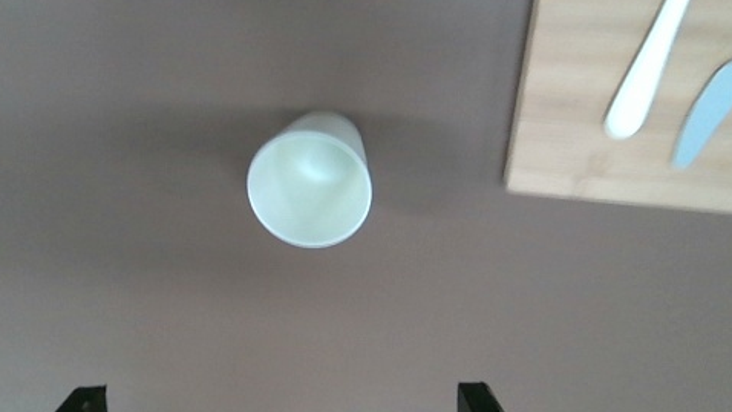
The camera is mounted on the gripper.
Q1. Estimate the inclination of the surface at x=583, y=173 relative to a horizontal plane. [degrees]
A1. 0

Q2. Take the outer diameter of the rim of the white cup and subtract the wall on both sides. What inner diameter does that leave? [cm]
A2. 7.0

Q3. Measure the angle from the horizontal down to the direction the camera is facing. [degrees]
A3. 65

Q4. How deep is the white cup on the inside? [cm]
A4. 6.8

